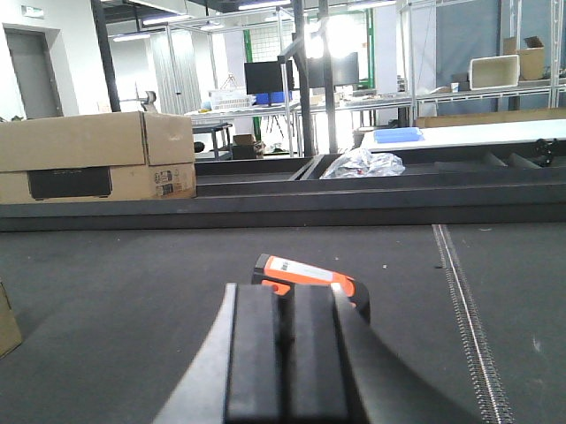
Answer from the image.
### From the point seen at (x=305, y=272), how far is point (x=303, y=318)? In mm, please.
294 mm.

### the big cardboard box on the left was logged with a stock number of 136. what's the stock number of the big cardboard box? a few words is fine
stock number 136

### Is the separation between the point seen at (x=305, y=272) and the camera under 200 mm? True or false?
False.

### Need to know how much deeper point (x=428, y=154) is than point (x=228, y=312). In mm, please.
1839 mm.

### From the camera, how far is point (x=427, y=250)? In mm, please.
811 mm.

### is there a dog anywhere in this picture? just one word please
no

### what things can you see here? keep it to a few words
cardboard boxes, an orange and black object, clear plastic, monitors, shelves, gripper

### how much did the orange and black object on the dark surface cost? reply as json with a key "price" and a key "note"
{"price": null, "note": "can't tell the price from a photo"}

